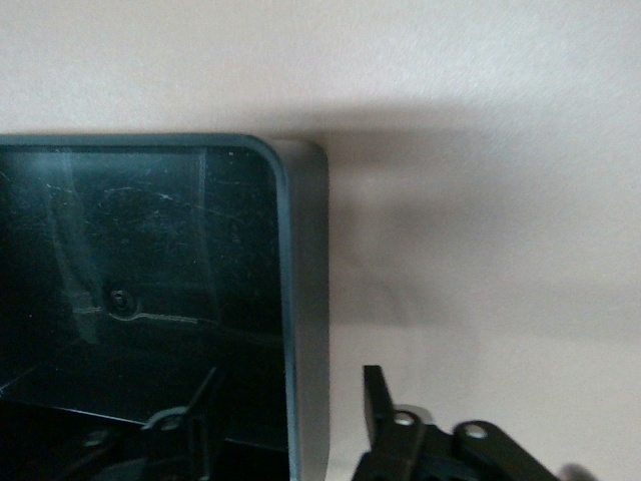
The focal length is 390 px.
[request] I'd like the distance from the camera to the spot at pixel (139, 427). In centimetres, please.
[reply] 25.3cm
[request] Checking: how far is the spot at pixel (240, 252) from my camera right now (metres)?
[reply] 0.227m
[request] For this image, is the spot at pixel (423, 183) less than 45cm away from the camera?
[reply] yes
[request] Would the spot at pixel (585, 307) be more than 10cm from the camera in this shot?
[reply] yes
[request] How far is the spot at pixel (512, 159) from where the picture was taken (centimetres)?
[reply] 18.9cm
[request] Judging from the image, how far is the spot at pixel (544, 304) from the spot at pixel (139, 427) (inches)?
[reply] 10.2in
